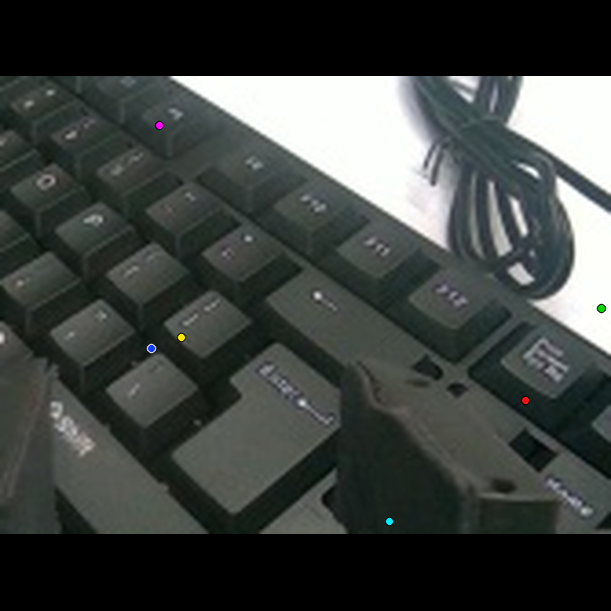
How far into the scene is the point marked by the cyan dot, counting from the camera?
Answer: roughly 9.0 cm
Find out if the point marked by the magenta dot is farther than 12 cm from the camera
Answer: yes
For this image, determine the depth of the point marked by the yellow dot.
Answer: roughly 15.7 cm
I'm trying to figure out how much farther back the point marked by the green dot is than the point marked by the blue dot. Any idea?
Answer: roughly 4.5 cm
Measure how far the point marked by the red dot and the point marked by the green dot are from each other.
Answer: roughly 5.7 cm
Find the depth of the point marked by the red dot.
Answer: roughly 15.9 cm
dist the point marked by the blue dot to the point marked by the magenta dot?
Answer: roughly 6.7 cm
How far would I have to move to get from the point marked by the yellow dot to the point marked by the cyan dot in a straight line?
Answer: roughly 7.7 cm
